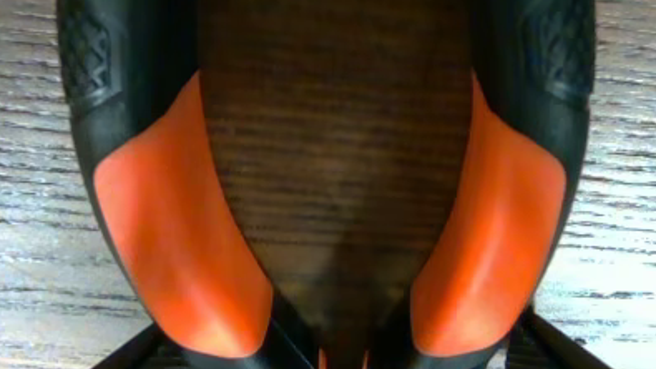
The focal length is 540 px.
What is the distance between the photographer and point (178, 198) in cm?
6.1

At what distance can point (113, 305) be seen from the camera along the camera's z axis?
95mm

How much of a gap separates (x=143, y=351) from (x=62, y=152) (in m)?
0.031

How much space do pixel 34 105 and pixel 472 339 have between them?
0.067m

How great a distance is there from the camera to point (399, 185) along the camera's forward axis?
0.258 ft

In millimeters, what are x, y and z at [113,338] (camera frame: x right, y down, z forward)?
(-38, 27, 100)

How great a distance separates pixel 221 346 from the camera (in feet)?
0.241

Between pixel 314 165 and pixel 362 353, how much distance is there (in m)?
0.040

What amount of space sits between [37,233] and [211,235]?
0.038 metres

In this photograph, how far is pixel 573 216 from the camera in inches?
3.22

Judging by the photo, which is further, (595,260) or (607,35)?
(595,260)

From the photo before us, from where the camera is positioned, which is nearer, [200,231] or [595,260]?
[200,231]

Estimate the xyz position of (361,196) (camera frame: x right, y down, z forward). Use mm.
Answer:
(5, 2, 80)

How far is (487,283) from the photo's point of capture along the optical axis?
65 millimetres

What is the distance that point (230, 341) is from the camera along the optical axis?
7.3cm

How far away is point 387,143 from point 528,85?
0.026 metres

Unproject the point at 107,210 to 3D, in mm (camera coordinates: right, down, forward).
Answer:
(-24, 3, 61)

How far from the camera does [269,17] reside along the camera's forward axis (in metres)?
0.066

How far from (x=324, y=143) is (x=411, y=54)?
17 mm

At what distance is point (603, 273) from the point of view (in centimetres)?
8.8
